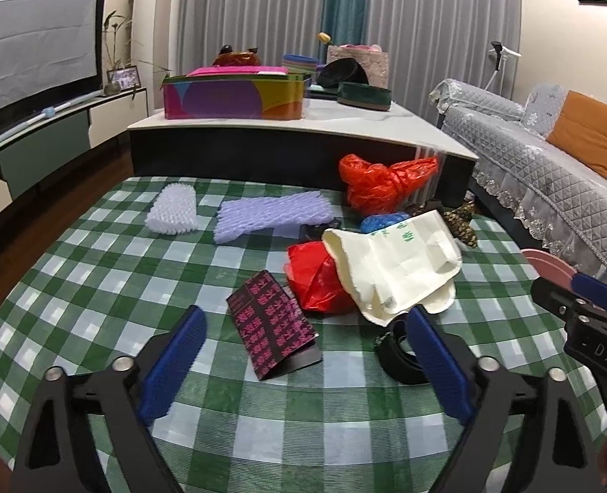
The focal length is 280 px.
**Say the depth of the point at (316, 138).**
374 millimetres.

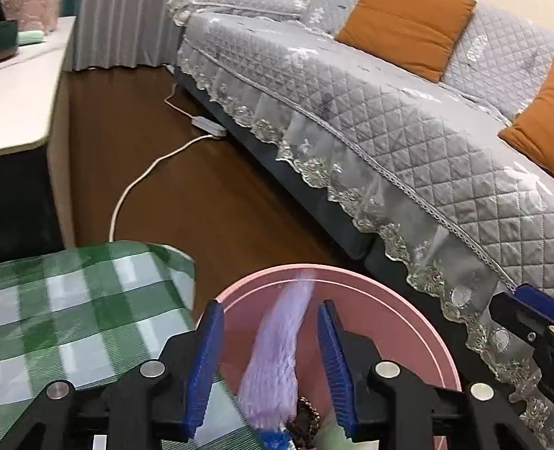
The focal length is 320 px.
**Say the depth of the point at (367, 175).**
605 millimetres.

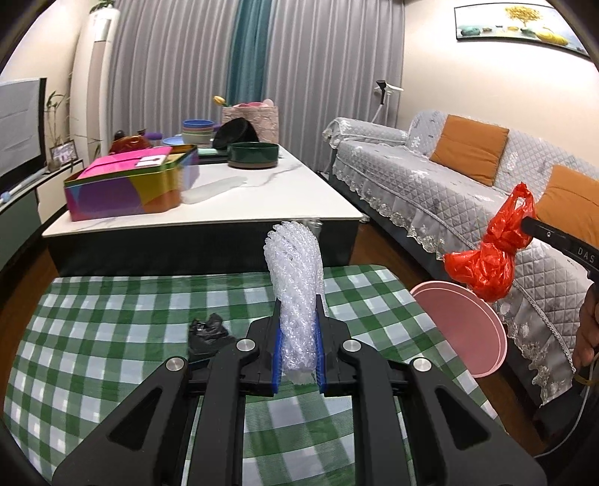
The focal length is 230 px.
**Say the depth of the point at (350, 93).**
1890 millimetres.

